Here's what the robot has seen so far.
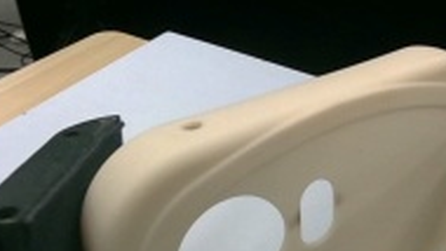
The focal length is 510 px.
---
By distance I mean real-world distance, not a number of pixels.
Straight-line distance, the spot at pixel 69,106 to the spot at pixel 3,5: 190.0cm.
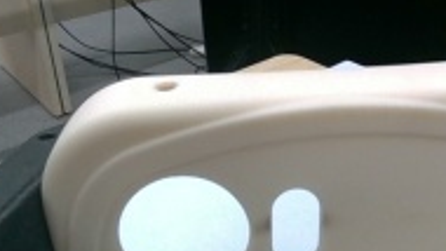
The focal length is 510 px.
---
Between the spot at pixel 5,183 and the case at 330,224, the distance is 4.8cm.
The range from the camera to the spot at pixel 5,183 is 7.7cm.
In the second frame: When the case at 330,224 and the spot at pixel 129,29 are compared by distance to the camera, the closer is the case at 330,224.
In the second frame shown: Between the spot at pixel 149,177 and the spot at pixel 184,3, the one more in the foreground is the spot at pixel 149,177.
